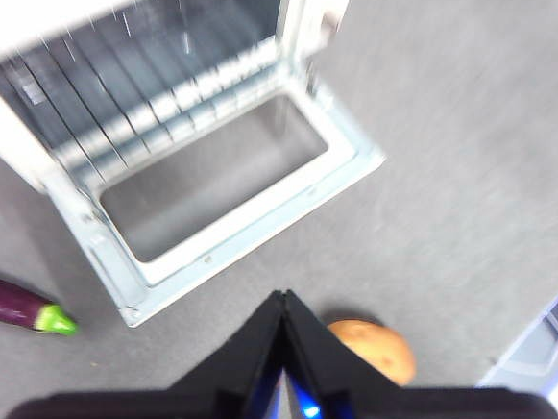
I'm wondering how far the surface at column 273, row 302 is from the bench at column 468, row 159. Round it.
They're about 0.46 m apart.

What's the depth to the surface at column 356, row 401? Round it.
I'd estimate 0.05 m.

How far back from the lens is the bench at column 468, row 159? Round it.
The depth is 0.51 m.

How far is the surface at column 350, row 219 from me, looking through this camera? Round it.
Depth: 0.47 m.

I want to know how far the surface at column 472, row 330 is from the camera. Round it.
Around 0.45 m.

